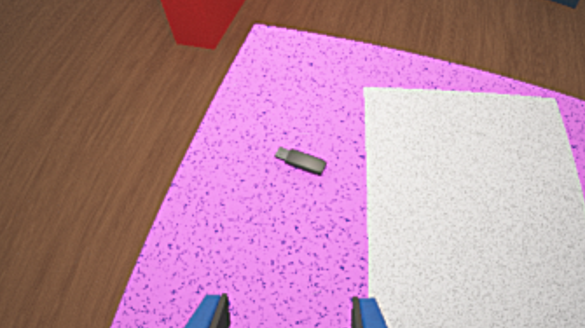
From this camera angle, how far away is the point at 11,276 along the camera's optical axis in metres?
1.04

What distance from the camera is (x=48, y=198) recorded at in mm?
1164

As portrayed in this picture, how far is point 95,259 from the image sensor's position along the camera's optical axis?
41.65 inches

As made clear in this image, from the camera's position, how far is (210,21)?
1310 mm

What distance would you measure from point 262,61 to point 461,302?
1.078 feet

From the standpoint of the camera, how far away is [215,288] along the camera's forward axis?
0.35 meters

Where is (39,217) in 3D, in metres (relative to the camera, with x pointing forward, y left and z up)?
(1.134, 0.768, -0.155)

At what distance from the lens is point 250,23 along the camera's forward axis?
145.7cm

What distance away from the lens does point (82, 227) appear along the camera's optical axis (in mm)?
1107

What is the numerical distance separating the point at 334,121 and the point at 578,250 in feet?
0.91

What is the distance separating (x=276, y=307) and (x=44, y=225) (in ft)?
3.49

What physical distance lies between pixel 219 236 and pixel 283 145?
0.11 metres

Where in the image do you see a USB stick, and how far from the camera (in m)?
[301, 161], 0.399 m

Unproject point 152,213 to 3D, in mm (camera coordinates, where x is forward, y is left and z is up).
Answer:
(1114, 380, -133)

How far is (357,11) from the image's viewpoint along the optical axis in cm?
145.6
